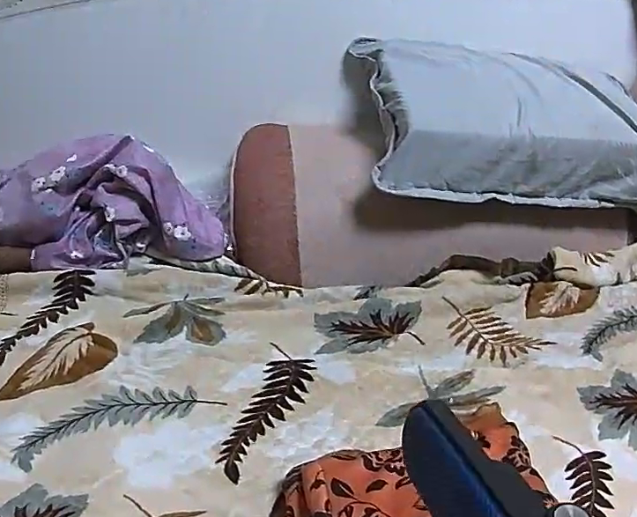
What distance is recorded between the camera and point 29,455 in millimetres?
492

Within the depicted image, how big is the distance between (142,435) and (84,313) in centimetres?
27.2

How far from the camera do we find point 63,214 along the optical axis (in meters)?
0.760

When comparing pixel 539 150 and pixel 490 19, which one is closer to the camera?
pixel 539 150

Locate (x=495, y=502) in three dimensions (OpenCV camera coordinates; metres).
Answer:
(0.033, 0.041, 0.085)

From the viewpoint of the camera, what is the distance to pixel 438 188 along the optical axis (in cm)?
79.8

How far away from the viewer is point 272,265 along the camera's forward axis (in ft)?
2.821

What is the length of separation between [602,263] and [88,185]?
86.0 cm

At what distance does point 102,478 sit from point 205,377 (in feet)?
0.656

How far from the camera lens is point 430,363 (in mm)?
685

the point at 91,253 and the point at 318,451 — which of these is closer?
the point at 318,451

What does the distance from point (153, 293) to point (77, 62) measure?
55.0cm

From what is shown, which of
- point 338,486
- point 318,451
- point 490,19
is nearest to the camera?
point 338,486

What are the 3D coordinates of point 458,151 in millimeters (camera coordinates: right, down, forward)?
(213, -155, 777)

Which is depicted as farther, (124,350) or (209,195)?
(209,195)

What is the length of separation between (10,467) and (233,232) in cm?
53.3

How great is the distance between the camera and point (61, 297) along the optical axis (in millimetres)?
758

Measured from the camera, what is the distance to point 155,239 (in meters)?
0.817

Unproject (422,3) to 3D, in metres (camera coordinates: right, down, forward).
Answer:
(0.234, -0.500, 0.996)

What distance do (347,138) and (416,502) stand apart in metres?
0.686

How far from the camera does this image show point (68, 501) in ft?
1.438

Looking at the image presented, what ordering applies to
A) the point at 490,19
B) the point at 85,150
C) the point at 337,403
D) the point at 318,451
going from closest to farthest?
1. the point at 318,451
2. the point at 337,403
3. the point at 85,150
4. the point at 490,19

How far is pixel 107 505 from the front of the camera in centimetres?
44.6
